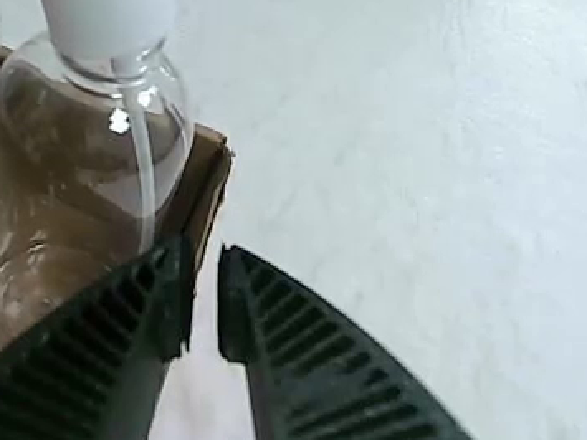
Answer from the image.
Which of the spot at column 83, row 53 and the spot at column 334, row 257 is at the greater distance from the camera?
The spot at column 334, row 257

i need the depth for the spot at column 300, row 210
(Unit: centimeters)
About 26.0 centimeters

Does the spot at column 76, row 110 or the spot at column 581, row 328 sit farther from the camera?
The spot at column 581, row 328

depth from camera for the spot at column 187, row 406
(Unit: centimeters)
About 20.6 centimeters

